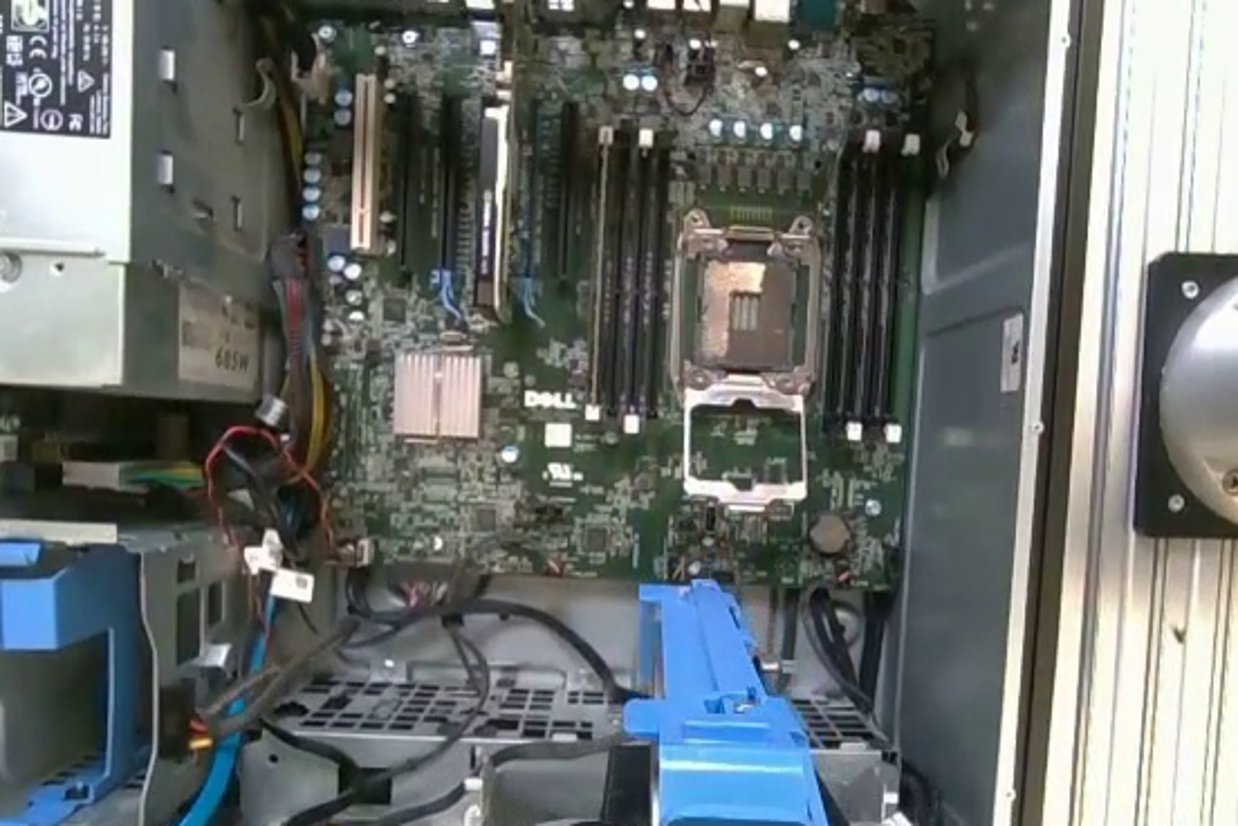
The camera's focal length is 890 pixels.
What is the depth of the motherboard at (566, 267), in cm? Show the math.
Real span ≈ 31.2 cm
Endpoints: (319, 255), (915, 286)
Apparent span = √((915 − 319)² + (286 − 255)²) = 597 px
Distance from the camera = focal length × real span ÷ apparent span = 890 × 31.2 ÷ 597 = 46.5 cm
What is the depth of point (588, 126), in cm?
45.8
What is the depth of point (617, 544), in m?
0.476
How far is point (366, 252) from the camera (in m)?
0.453
